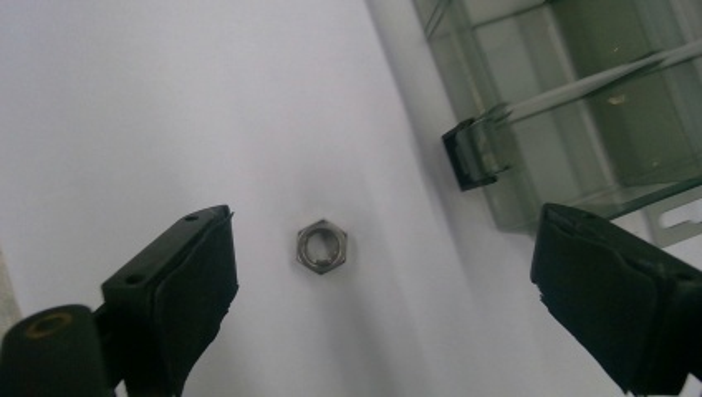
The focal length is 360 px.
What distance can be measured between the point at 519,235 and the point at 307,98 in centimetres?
11.5

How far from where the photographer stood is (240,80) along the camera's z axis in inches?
6.25

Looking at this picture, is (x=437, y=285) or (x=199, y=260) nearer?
(x=199, y=260)

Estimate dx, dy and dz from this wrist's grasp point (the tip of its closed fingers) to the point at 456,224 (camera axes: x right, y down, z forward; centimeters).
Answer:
(3.9, 0.3, 5.1)

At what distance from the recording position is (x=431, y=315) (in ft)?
0.528

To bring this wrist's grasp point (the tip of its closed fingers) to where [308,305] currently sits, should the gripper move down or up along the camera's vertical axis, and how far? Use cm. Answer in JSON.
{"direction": "down", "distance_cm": 3.8}

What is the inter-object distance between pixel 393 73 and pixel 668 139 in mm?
112

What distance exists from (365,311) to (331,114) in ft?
0.291

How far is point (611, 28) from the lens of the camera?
0.146 m

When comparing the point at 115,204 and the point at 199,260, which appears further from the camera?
the point at 115,204

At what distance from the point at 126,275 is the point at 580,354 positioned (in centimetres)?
18.8

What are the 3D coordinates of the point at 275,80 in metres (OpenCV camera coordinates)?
(-0.033, -0.053, 0.160)

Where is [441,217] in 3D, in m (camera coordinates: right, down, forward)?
(0.042, 0.008, 0.163)

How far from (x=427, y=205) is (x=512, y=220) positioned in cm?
3.6

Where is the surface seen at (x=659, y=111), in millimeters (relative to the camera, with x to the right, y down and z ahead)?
(120, -34, 138)

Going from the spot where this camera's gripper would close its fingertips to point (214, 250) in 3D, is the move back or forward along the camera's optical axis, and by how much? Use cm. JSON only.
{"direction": "back", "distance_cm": 2.9}

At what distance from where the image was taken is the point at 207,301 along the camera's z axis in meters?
0.080

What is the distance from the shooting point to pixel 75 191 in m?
0.151

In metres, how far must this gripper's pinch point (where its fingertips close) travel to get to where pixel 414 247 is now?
0.055

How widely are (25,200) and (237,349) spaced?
10.8cm

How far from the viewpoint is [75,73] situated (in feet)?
0.503

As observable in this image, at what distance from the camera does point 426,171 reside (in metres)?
0.163

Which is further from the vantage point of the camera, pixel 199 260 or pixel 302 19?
pixel 302 19

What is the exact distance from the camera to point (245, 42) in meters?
0.160

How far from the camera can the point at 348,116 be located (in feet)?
0.531
